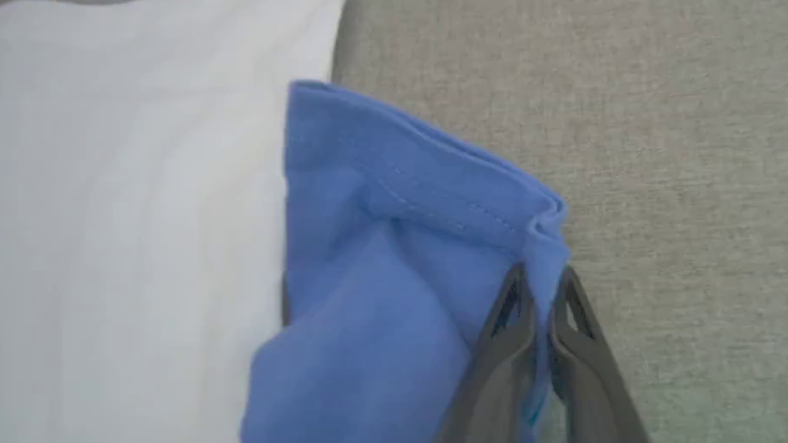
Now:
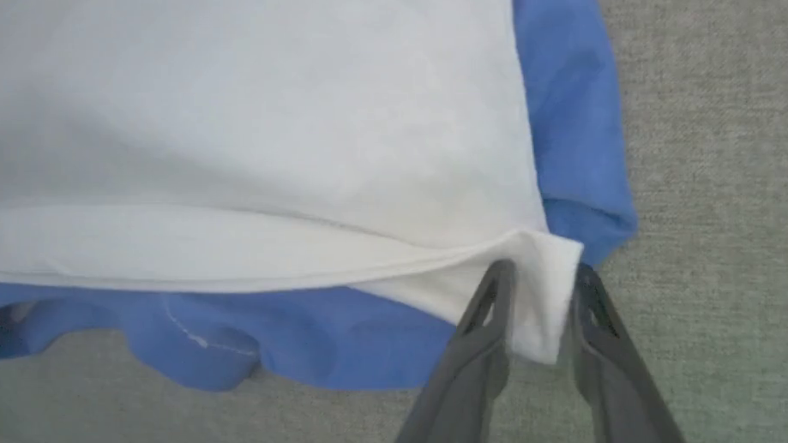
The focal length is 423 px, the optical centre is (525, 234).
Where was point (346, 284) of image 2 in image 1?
out of view
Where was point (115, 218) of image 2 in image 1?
out of view
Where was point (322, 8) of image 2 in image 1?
out of view
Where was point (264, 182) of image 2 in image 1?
out of view
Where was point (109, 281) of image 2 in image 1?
out of view
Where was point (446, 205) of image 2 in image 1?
out of view
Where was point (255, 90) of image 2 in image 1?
out of view
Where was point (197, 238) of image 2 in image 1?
out of view
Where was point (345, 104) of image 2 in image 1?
out of view
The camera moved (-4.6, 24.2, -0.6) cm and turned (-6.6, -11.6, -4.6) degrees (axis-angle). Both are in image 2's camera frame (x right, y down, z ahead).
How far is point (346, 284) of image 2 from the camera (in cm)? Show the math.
In image 1: out of view, so can't triangulate
Depth: about 11.1 cm
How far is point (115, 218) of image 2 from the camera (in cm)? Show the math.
In image 1: out of view, so can't triangulate
Depth: about 12.4 cm
